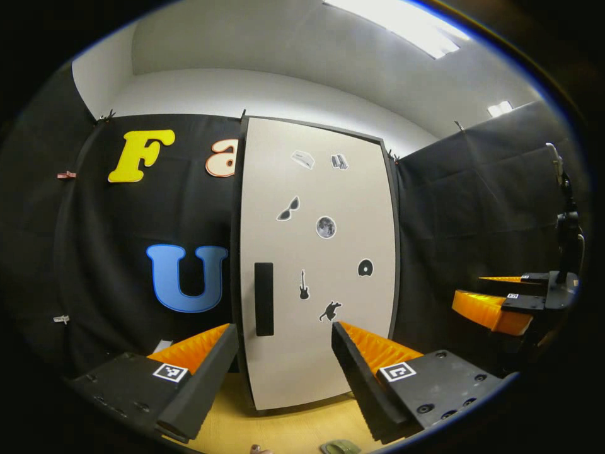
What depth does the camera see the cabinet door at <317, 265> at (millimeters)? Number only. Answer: 384
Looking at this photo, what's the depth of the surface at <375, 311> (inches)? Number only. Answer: 16.2
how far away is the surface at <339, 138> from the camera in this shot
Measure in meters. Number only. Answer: 0.452
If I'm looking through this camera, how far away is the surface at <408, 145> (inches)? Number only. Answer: 67.5
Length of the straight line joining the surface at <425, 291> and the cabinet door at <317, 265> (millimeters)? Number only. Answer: 945
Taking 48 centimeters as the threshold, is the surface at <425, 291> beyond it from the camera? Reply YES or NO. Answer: YES
